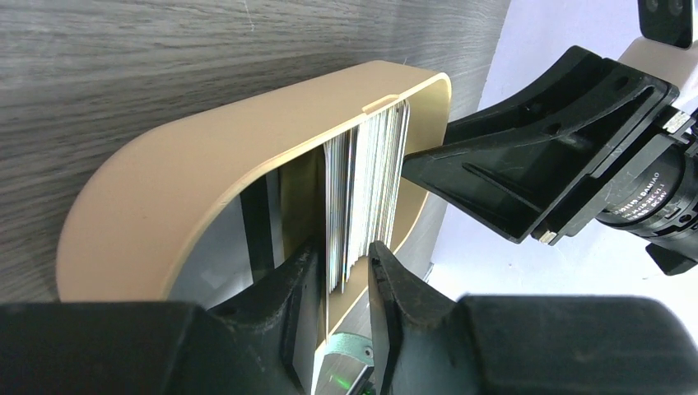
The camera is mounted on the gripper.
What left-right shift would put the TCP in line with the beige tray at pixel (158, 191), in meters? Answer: 0.037 left
